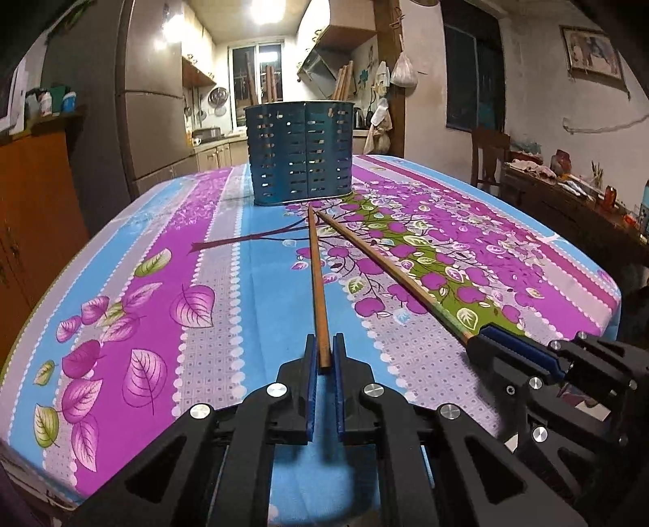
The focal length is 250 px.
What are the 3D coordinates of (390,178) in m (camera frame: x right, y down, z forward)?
(0.132, -0.194, 0.460)

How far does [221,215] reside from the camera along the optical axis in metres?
0.314

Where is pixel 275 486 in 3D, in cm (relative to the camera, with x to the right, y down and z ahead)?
(-1.9, 8.5, 7.3)

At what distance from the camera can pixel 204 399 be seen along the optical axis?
0.106 m

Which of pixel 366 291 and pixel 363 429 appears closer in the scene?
pixel 363 429

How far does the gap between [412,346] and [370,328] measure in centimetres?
2.8

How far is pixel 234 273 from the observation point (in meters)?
0.197

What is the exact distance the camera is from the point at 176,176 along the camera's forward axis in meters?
0.966

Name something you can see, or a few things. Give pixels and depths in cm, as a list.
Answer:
- holder (300, 154): 29.9 cm
- chopstick (315, 276): 18.6 cm

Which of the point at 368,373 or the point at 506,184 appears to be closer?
the point at 368,373

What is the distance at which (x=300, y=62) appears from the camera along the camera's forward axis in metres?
2.098

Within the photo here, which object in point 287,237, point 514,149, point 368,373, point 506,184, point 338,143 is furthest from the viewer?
point 514,149

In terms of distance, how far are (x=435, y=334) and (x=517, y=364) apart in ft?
0.188

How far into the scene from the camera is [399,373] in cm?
11.9

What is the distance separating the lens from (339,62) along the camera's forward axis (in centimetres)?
169.8

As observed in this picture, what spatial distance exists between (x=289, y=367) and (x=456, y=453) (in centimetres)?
7.1

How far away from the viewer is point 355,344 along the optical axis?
0.136m

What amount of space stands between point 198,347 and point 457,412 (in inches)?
5.47
